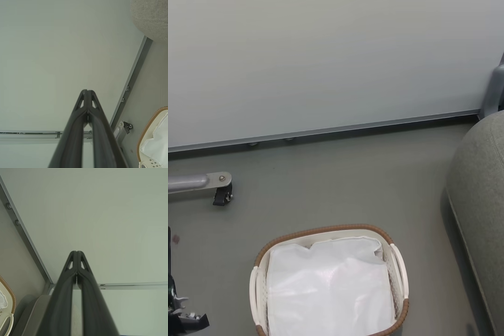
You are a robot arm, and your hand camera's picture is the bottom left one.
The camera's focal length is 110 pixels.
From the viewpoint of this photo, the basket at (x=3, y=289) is 15.8 inches away.
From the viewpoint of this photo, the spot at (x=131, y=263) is 28.7 inches away.
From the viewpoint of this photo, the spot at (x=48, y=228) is 24.3 inches away.
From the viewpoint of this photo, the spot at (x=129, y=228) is 23.1 inches away.
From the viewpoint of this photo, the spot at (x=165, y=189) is 18.3 inches away.
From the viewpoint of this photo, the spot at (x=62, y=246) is 27.0 inches away.
